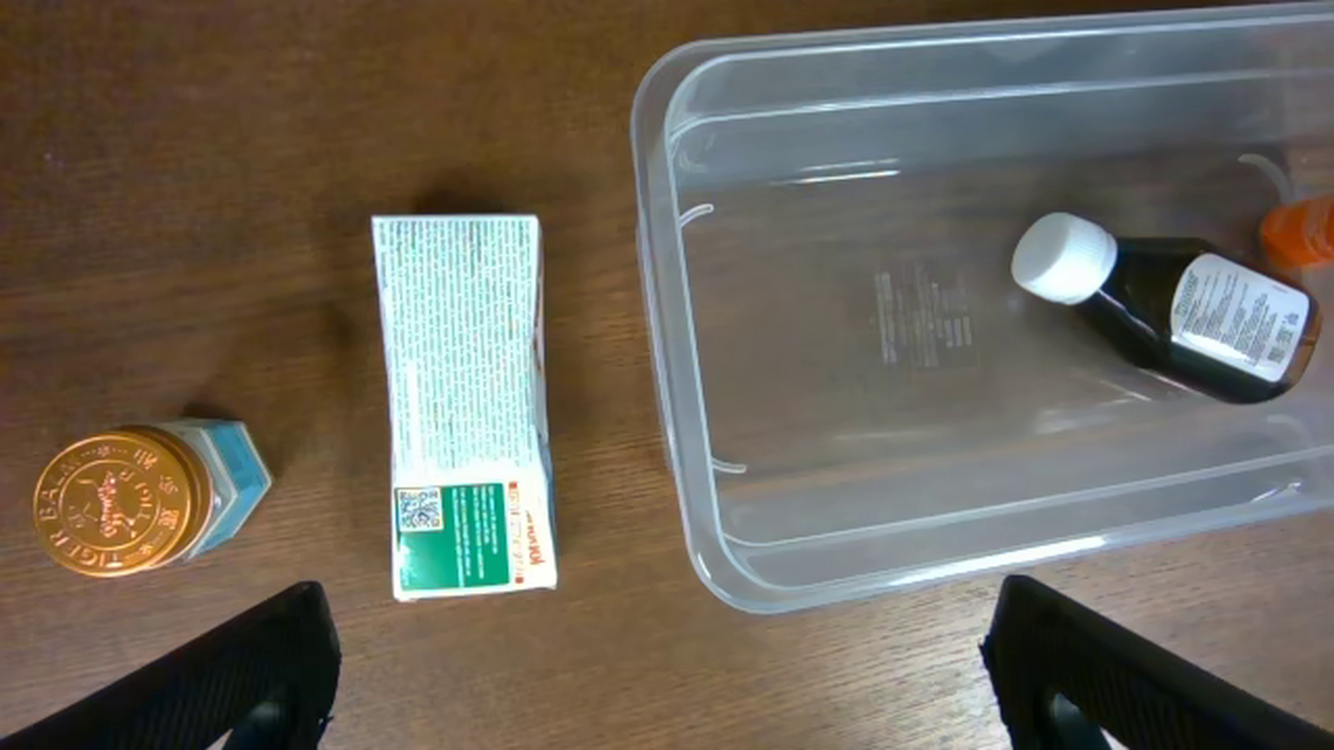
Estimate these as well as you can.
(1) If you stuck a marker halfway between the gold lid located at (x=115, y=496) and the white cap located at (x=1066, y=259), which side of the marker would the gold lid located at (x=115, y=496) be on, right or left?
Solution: left
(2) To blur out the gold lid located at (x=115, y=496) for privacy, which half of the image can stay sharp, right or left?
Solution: right
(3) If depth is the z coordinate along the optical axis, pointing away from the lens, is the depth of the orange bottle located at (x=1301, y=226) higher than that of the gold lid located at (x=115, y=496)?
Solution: yes
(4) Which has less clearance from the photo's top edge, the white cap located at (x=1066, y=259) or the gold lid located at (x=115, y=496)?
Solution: the white cap
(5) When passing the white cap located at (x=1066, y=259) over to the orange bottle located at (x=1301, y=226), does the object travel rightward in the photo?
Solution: yes
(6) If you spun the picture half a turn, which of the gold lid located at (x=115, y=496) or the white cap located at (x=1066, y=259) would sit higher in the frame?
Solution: the gold lid
